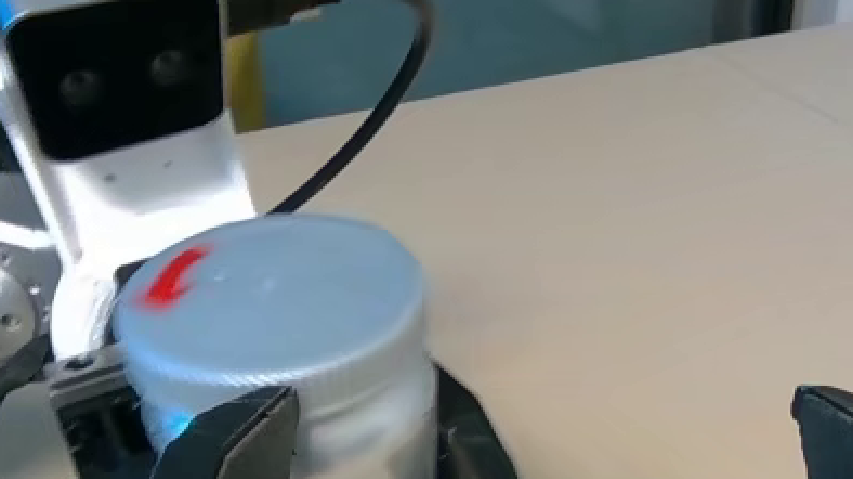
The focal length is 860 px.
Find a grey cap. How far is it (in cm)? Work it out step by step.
Location: (306, 302)
Opposite edges: (115, 316), (423, 316)
Span in pixels = 423 - 115 = 308 px
True span ≈ 5.4 cm
Depth = focal length * true span / span in pixels = 860 * 5.4 / 308 = 15.1 cm
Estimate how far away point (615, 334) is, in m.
0.456
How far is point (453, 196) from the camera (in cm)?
61.9
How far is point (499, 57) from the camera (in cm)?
147.2
